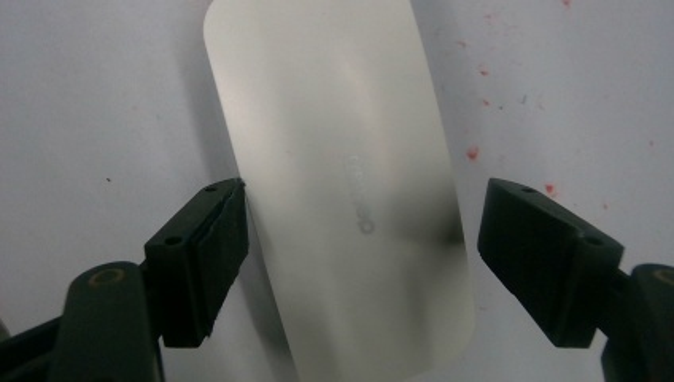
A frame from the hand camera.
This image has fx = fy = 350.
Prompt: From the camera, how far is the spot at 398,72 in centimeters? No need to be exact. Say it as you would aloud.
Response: eleven centimetres

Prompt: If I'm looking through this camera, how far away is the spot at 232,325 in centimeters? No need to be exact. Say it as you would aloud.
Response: thirteen centimetres

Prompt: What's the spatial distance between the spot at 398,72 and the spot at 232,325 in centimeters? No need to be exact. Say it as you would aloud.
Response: eleven centimetres

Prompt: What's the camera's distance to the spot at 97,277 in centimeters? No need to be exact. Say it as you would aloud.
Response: six centimetres

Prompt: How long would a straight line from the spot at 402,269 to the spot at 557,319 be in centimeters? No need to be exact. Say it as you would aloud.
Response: four centimetres

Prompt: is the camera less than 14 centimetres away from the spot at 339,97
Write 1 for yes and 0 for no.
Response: 1

